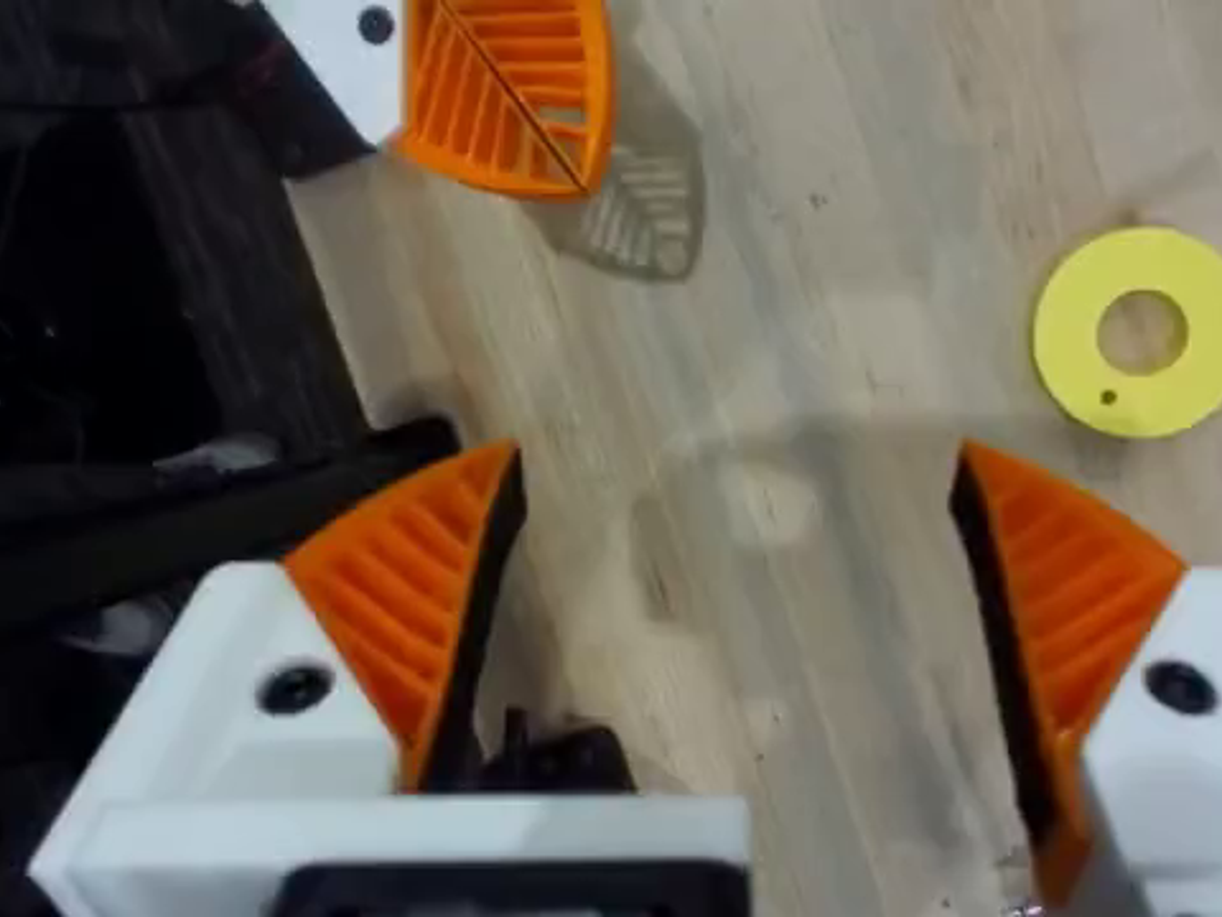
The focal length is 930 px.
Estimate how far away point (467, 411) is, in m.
0.45
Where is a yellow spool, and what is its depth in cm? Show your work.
Location: (1146, 258)
Opposite edges: (1143, 227), (1143, 436)
Apparent size = 436 - 227 = 209 px
Real size ≈ 8.9 cm
Depth = focal length * real size / apparent size = 930 * 8.9 / 209 = 39.6 cm
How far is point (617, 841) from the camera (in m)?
0.10
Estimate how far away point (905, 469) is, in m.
0.43
